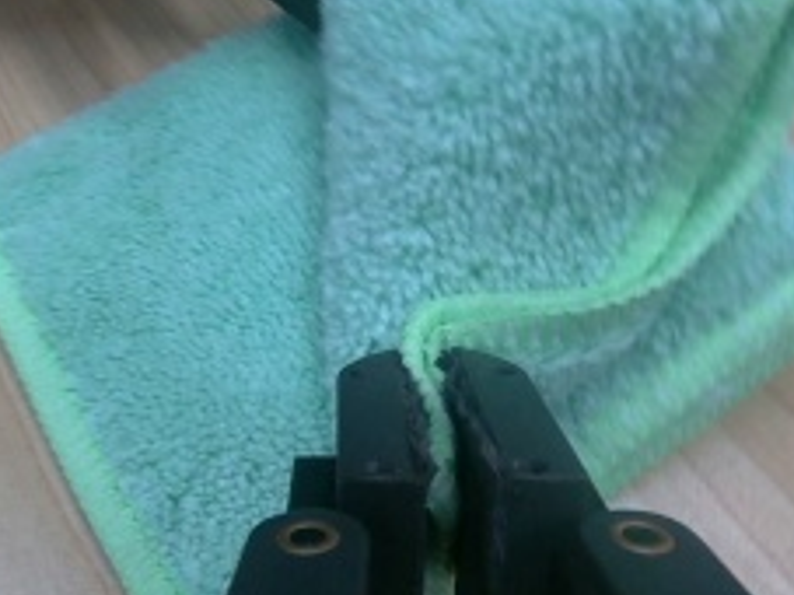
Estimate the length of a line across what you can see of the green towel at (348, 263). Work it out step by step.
Physical span ≈ 13.3 cm
Edges: (22, 372), (789, 118)
Span in pixels = √((789 − 22)² + (372 − 118)²) = 808 px
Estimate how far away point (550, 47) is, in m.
0.105
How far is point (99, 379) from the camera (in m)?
0.128
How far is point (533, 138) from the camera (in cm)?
10.8
